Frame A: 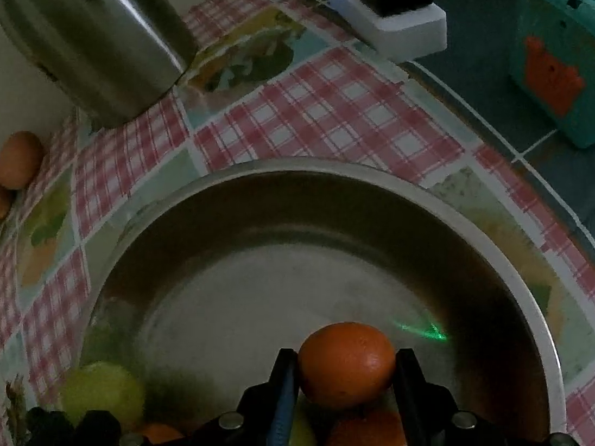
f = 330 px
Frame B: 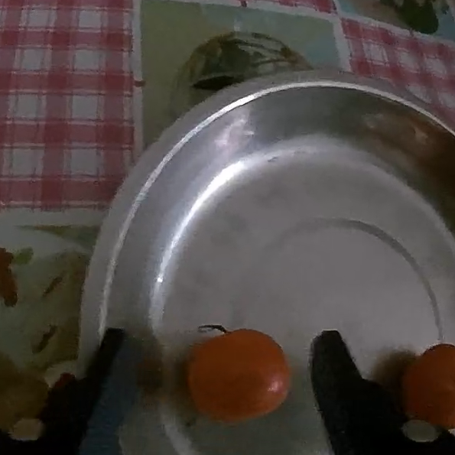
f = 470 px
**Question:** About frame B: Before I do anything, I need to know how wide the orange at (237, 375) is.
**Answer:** ~3.7 cm

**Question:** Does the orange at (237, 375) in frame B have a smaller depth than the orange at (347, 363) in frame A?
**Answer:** Nope

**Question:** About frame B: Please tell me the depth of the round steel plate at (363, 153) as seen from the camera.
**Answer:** ~22.8 cm

